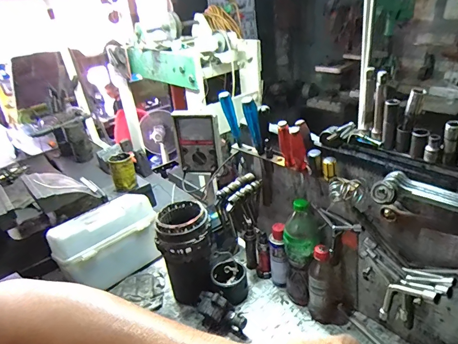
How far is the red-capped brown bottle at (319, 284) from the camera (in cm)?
76.3
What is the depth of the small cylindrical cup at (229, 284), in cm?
87.4
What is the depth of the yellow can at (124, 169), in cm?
117.4
